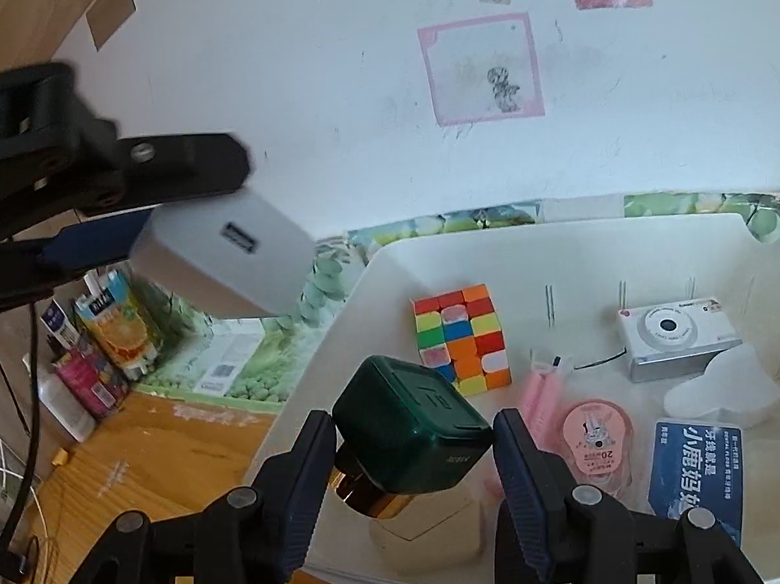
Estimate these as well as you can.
If a horizontal line sweeps down the photo from its top edge, which would it touch first, the cube located at [461, 338] or the tape roll? the cube
Of the right or left border of the picture, which does the pink comb sit nearer to? right
If this photo were mirrored horizontally, would the green bottle located at [409, 441] appear to the right or left of the pink comb? right
If both were the same real size, which would look smaller in the photo: the green bottle located at [409, 441] or the tape roll? the tape roll
In image terms, which way, right or left, should the gripper shift to go from the blue card located at [697, 467] over to the cube located at [461, 338]? left
Sweeping the green bottle located at [409, 441] farther from the tape roll: fingers go on which side of the green bottle located at [409, 441], right or left, in the camera view? right
